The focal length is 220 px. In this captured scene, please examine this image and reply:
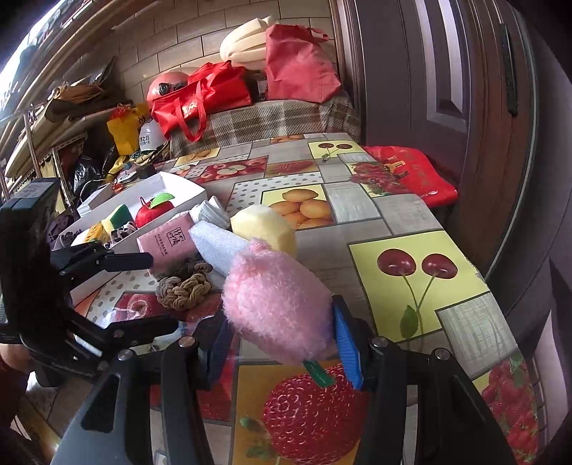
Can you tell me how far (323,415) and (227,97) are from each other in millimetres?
864

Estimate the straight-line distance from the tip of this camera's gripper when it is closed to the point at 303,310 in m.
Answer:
0.04

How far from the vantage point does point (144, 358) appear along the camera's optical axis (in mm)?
65

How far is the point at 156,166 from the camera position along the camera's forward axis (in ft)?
2.13

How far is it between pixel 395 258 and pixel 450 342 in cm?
10.0

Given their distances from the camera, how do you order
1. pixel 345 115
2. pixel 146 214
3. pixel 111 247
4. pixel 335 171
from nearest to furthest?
pixel 111 247, pixel 146 214, pixel 335 171, pixel 345 115

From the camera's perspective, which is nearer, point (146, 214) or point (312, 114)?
point (146, 214)

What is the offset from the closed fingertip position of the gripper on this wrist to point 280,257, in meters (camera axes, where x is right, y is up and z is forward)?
(-0.002, 0.029, -0.020)

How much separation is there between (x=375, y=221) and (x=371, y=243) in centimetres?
4.0

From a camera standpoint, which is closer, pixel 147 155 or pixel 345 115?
pixel 345 115

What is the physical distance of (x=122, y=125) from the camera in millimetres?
729

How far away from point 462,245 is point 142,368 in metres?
0.61

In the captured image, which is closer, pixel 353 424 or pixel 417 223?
pixel 353 424

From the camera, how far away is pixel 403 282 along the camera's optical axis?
172 mm

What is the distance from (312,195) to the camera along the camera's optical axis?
1.052 ft

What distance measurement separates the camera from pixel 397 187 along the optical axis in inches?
11.74

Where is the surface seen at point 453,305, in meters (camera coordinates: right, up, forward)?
(0.142, -0.052, 0.139)

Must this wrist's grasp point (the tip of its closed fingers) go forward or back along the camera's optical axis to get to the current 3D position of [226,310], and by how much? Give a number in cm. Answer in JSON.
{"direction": "back", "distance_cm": 3.4}

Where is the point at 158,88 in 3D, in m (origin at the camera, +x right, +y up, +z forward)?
(-0.548, 0.680, 0.673)

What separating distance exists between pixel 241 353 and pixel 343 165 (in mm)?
370

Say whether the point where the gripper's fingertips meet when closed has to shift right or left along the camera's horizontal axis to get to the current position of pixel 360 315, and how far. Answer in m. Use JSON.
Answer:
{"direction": "right", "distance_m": 0.059}

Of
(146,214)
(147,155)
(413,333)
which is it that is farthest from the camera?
(147,155)

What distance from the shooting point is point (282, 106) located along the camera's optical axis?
2.125 ft

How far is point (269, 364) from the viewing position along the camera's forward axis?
0.14 m

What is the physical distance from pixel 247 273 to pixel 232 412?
0.10m

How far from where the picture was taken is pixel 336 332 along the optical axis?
0.329 ft

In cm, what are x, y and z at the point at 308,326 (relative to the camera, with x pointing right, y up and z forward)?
(1.1, -3.7, 9.3)
